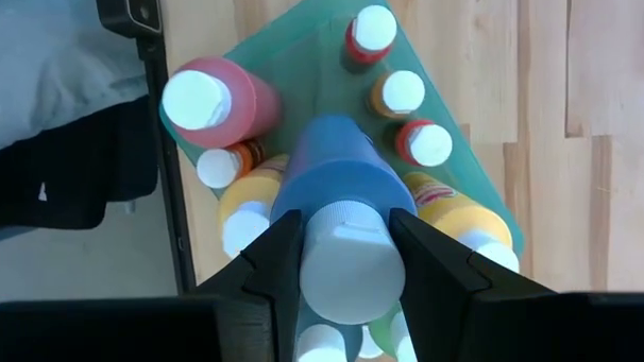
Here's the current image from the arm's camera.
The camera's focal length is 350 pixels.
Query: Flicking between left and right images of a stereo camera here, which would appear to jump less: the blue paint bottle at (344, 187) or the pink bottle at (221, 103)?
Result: the pink bottle
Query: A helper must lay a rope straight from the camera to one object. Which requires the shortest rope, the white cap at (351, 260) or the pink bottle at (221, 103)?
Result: the white cap
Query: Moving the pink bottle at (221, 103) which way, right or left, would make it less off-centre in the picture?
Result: right
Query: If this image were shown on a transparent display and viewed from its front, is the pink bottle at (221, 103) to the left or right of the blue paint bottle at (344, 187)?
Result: left
